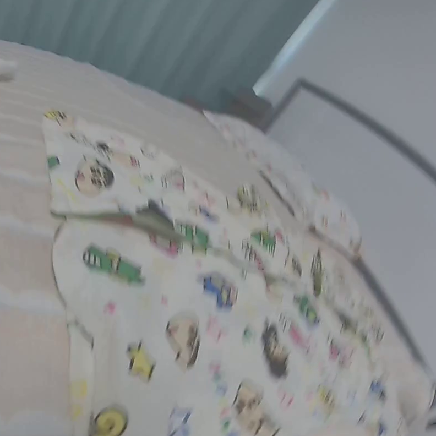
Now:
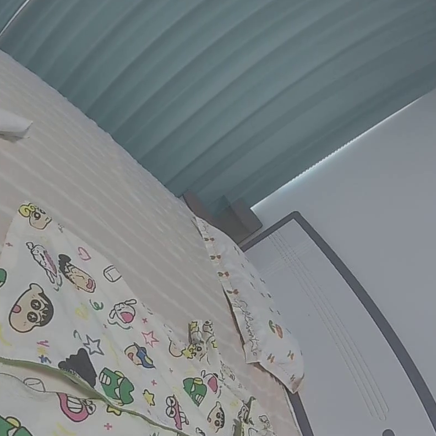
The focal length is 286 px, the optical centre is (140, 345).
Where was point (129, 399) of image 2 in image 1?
[208, 245]
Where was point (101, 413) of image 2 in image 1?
[188, 252]
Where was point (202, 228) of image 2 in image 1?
[214, 120]
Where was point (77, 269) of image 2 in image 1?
[116, 152]
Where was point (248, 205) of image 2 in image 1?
[250, 88]
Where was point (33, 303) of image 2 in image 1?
[93, 170]
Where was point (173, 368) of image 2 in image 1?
[237, 223]
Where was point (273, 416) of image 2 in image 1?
[343, 275]
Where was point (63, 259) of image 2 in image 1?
[101, 145]
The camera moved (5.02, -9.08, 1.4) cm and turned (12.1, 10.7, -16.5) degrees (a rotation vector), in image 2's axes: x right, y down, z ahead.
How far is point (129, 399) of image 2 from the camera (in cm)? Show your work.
In image 1: (208, 245)
Lens distortion: too large to triangulate
Estimated depth ≈ 32.5 cm
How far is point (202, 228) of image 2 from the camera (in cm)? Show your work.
In image 1: (214, 120)
Lens distortion: too large to triangulate
Estimated depth ≈ 113.9 cm
